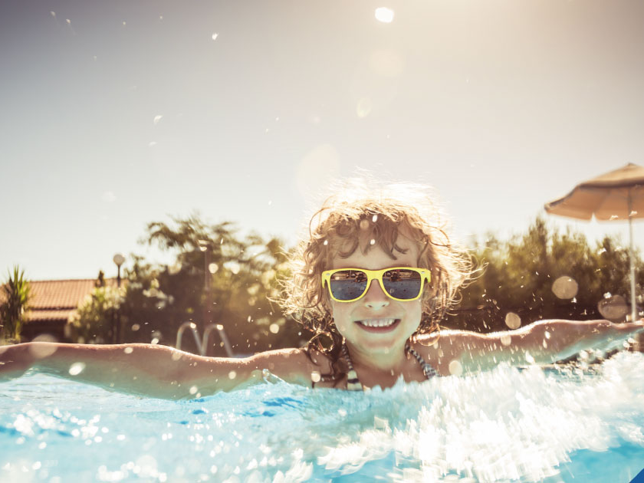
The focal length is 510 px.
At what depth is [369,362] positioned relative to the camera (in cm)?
278

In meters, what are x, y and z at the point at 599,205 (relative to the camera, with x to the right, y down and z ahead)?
(4.95, -0.64, 9.57)

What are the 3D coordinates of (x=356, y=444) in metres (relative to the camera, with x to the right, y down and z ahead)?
(0.12, 0.71, 1.80)

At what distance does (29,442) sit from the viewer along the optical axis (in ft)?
6.05

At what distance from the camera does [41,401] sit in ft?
8.84

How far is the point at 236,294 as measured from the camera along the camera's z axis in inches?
736

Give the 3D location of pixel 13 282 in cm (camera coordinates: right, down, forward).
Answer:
(-1398, 186, 2198)

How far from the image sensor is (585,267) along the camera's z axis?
13.8 m

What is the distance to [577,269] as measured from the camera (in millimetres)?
13910

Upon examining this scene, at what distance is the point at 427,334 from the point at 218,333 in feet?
42.0

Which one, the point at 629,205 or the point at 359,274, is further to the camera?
the point at 629,205

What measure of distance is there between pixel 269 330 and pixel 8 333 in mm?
13093

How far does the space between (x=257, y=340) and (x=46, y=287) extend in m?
20.5

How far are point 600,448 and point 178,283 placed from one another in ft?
60.0

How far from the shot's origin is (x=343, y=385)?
267 centimetres

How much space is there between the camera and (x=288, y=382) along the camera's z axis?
8.63 feet

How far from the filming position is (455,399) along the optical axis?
96.0 inches

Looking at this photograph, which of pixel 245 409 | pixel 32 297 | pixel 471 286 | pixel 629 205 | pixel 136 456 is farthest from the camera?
pixel 32 297

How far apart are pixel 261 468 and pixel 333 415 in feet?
2.47

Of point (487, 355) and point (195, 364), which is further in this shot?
point (487, 355)

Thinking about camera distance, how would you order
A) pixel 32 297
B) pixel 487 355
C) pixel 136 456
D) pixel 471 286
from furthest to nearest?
pixel 32 297, pixel 471 286, pixel 487 355, pixel 136 456

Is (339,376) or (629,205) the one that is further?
(629,205)

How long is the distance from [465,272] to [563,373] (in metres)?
0.98
